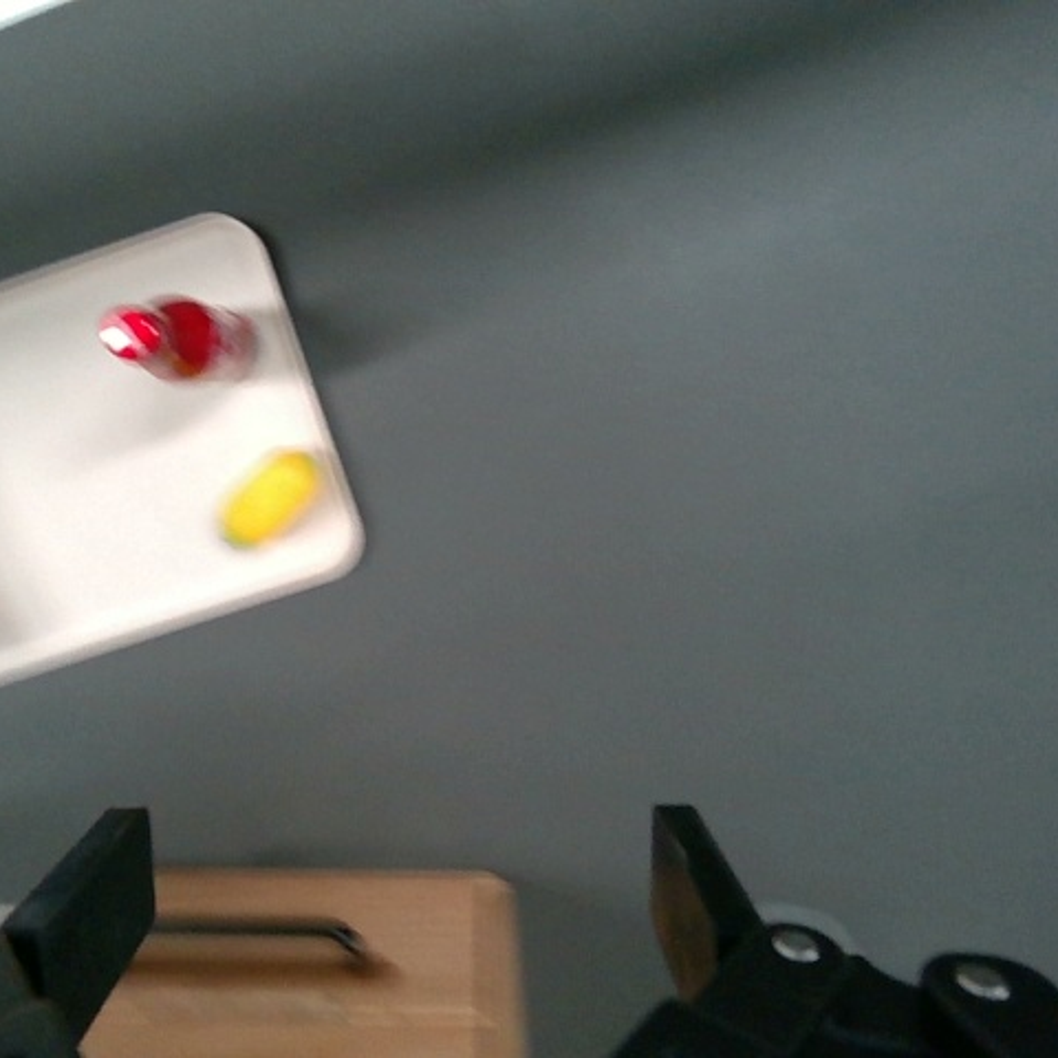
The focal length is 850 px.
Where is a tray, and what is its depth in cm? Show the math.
Position in the image: (62, 477)
Edge pixels: (19, 281), (141, 640)
Apparent size = √((141 - 19)² + (640 - 281)²) = 379 px
Actual size ≈ 26.9 cm
Depth = focal length × actual size / apparent size = 850 × 26.9 / 379 = 60.3 cm
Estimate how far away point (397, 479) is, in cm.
61.8
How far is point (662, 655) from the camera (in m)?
0.642
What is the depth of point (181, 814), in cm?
65.8
